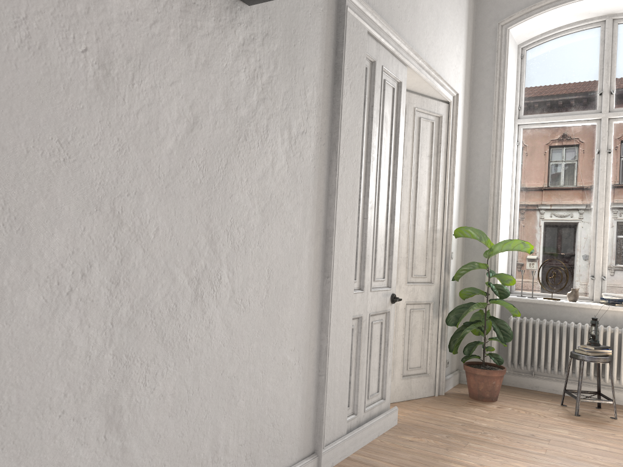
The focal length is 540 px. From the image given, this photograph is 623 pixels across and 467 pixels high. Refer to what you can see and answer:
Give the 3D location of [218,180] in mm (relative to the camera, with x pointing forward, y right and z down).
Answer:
(2374, -411, -252)

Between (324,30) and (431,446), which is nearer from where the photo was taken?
(324,30)

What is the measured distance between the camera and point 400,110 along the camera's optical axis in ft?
13.7

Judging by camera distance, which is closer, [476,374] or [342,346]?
[342,346]

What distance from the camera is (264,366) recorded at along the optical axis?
272 cm

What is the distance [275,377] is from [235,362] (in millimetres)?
359

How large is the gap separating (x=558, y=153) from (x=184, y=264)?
490 cm

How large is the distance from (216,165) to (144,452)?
120 cm

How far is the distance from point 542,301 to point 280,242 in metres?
3.77

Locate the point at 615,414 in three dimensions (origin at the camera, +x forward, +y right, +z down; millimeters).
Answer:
(4694, 2644, 1534)

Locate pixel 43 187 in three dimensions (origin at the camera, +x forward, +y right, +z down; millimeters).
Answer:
(1680, -834, -157)

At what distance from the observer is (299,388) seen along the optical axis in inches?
119

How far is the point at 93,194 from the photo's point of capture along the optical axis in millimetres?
1833

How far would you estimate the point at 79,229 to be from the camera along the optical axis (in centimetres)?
179

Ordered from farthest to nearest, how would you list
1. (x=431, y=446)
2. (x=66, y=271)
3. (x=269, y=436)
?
(x=431, y=446) > (x=269, y=436) > (x=66, y=271)

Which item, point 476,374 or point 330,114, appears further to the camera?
point 476,374

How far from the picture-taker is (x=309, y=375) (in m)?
3.11

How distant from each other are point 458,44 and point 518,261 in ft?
7.93

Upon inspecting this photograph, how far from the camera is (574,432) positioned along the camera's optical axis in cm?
426

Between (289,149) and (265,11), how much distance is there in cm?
68

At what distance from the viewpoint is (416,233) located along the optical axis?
196 inches

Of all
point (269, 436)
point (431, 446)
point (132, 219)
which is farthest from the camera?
point (431, 446)

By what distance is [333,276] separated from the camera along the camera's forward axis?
3.31 m
